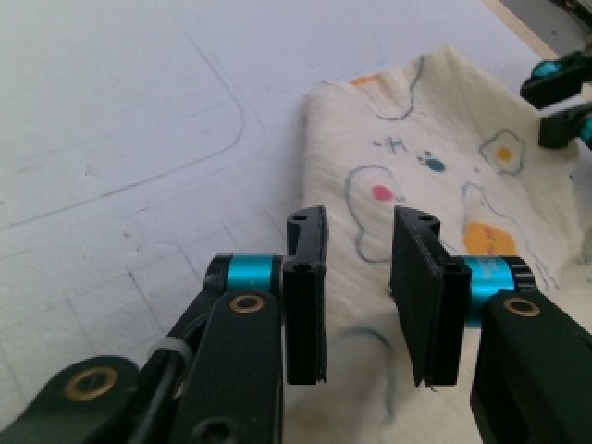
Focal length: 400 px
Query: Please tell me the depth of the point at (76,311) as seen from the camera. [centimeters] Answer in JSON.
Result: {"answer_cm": 13.0}
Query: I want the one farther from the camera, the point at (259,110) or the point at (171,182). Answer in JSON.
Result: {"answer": "point at (259,110)"}
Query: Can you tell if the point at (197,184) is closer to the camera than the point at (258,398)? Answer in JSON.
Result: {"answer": false}
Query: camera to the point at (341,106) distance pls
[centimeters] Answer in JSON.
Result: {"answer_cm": 20.7}
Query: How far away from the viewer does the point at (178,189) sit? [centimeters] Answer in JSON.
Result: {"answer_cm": 16.5}
